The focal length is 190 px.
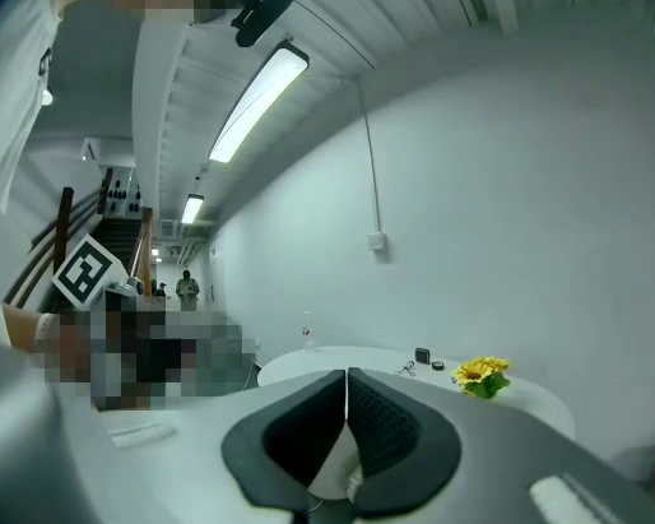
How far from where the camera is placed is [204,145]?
1793 mm

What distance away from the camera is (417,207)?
815mm

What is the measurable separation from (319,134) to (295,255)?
96.2 cm

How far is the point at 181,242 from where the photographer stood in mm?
4379

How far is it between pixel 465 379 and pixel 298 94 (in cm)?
191.6

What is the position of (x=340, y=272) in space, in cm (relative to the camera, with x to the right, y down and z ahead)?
(8.0, 6.1, 117.2)

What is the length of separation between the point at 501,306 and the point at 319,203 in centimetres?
119.4

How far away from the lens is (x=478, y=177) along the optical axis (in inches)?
24.05

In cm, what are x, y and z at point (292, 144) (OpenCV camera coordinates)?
(-33.6, -107.7, 164.4)

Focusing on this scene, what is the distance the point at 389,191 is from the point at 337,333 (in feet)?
2.924

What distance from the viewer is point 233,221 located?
285.1 centimetres

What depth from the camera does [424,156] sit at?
77.5 cm

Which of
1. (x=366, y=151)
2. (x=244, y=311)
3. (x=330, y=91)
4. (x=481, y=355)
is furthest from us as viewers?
(x=244, y=311)

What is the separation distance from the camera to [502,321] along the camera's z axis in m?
0.543

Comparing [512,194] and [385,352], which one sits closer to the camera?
[512,194]

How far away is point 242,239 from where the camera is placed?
2498 mm

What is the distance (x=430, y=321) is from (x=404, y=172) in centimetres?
71.5

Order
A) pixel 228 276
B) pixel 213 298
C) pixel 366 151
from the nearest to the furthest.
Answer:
pixel 366 151
pixel 228 276
pixel 213 298

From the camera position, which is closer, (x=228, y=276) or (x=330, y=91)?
(x=330, y=91)

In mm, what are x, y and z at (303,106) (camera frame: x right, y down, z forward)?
(-221, -1302, 1392)

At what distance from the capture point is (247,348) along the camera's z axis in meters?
2.451

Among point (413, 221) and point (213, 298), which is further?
point (213, 298)

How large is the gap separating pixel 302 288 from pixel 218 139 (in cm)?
130.4
